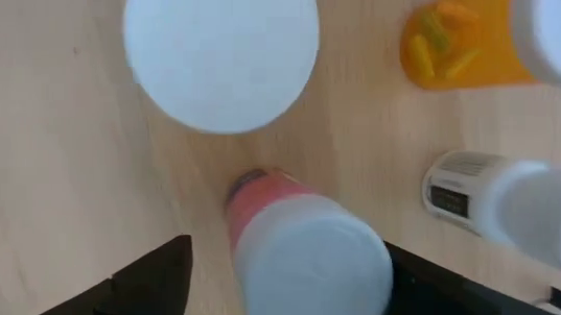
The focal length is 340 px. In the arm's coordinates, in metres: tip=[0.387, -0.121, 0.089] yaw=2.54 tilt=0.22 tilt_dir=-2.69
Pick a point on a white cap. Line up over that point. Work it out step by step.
White cap: at (313, 260)
Where the gripper would land: (280, 246)
Gap right in the image ≈ 0.003 m
Gap up in the image ≈ 0.006 m, ignoring height (the point only appears below the landing spot because of the viewpoint)
Image right, in the arm's axes = (cos(yaw), sin(yaw)) = (cos(2.54), sin(2.54)) = (-0.824, 0.566)
Image up, in the arm's axes = (-sin(yaw), cos(yaw)) = (-0.566, -0.824)
Move = gap right · image right + gap up · image up = 0.003 · (-0.824, 0.566) + 0.006 · (-0.566, -0.824) = (-0.006, -0.003) m
Target = tip + move = (0.387, -0.121) + (-0.006, -0.003) = (0.381, -0.124) m
Distance to move = √((-0.006)² + (-0.003)²) = 0.007 m
Lined up already (within 0.02 m)? 0.007 < 0.02, so yes
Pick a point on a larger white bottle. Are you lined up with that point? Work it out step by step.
Larger white bottle: at (511, 198)
Where the gripper would land: (280, 246)
Gap right in the image ≈ 0.085 m
Gap up in the image ≈ 0.014 m
Image right, in the arm's axes = (cos(yaw), sin(yaw)) = (cos(2.54), sin(2.54)) = (-0.824, 0.566)
Image up, in the arm's axes = (-sin(yaw), cos(yaw)) = (-0.566, -0.824)
Move = gap right · image right + gap up · image up = 0.085 · (-0.824, 0.566) + 0.014 · (-0.566, -0.824) = (-0.078, 0.037) m
Target = tip + move = (0.387, -0.121) + (-0.078, 0.037) = (0.309, -0.084) m
Distance to move = √((-0.078)² + 0.037²) = 0.086 m
Lined up (within 0.02 m)? 0.086 ≥ 0.02, so no
